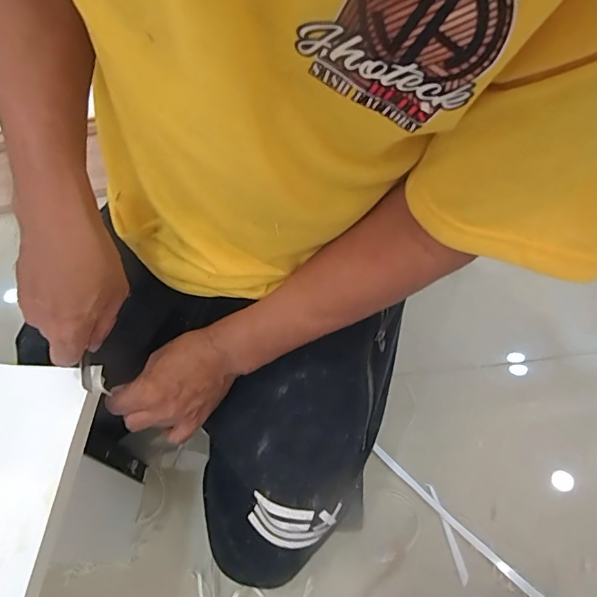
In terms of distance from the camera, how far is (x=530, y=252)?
0.28m

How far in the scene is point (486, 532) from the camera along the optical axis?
56.7cm

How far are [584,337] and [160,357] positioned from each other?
680mm

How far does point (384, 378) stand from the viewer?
18.45 inches

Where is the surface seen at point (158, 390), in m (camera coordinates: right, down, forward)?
(-0.124, 0.082, 0.394)

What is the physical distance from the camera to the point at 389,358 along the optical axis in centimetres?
47.2

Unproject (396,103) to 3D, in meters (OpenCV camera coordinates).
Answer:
(0.047, -0.093, 0.214)

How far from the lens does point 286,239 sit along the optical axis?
13.26 inches

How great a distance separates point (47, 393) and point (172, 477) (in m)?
0.29

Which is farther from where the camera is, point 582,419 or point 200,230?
point 582,419

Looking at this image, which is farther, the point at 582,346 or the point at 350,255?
the point at 582,346

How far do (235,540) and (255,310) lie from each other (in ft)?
0.85

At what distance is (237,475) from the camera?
44.9 cm

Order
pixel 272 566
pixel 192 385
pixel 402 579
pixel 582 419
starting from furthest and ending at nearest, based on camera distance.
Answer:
1. pixel 582 419
2. pixel 402 579
3. pixel 272 566
4. pixel 192 385

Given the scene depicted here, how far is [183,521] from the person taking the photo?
1.951 ft

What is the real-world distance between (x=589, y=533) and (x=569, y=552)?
4.7cm

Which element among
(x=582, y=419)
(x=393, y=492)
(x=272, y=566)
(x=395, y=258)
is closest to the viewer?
(x=395, y=258)

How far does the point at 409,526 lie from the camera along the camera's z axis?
0.56 meters

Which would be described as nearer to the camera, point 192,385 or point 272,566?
point 192,385

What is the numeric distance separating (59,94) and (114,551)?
1.769 feet

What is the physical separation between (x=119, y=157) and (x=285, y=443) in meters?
0.31

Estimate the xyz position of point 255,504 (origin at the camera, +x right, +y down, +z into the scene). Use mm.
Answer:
(-43, 207, 443)

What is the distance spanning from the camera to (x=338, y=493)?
435mm
